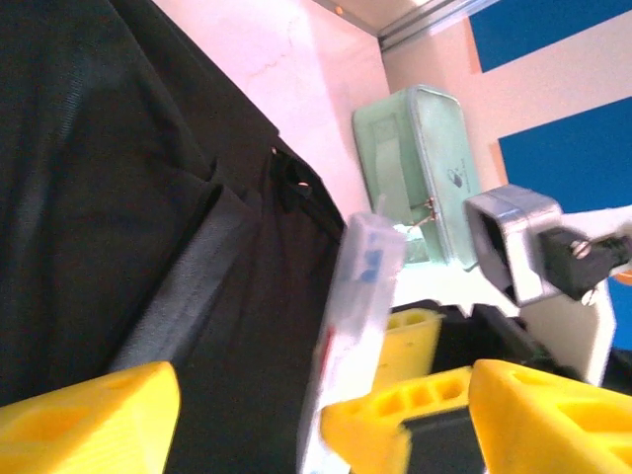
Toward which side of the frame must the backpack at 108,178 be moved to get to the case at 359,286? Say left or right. right
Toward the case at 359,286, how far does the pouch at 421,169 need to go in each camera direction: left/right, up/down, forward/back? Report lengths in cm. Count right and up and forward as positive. (-11.0, -10.0, -32.3)
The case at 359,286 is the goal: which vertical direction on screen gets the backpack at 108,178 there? down
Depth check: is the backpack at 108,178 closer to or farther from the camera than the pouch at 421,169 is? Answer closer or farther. closer
